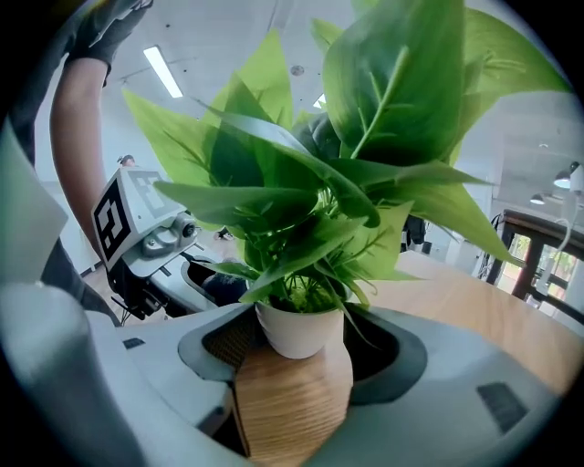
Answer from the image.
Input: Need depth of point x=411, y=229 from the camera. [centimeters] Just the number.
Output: 139.7
